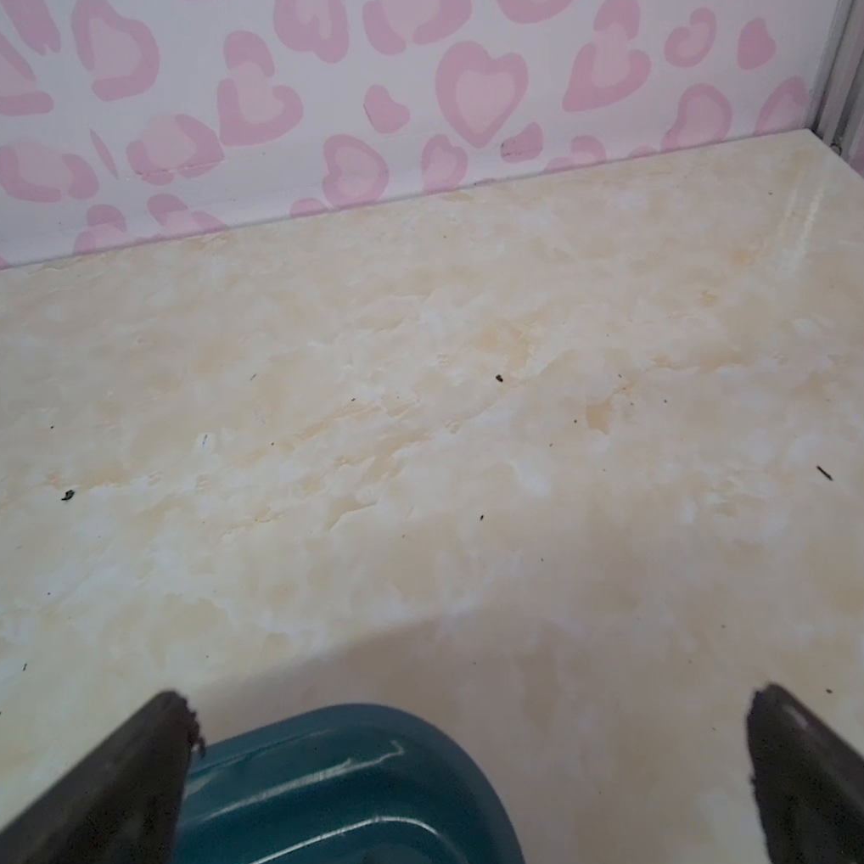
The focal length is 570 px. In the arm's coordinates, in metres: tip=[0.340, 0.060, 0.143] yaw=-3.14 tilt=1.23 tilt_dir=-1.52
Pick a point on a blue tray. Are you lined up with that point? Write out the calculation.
Blue tray: at (347, 788)
Where the gripper would land, going straight down: (496, 806)
Error right in the picture ≈ -0.052 m
Error up in the picture ≈ 0.012 m
Picture right, in the arm's axes = (cos(yaw), sin(yaw)) = (cos(-3.14), sin(-3.14)) = (-1.000, -0.002)
Picture up, in the arm's axes = (-sin(yaw), cos(yaw)) = (0.002, -1.000)
Move = error right · picture right + error up · picture up = -0.052 · (-1.000, -0.002) + 0.012 · (0.002, -1.000) = (0.052, -0.012) m
Target = tip + move = (0.340, 0.060) + (0.052, -0.012) = (0.392, 0.048) m
Distance to move = √(0.052² + (-0.012)²) = 0.053 m
Lined up (within 0.02 m)? 0.053 ≥ 0.02, so no
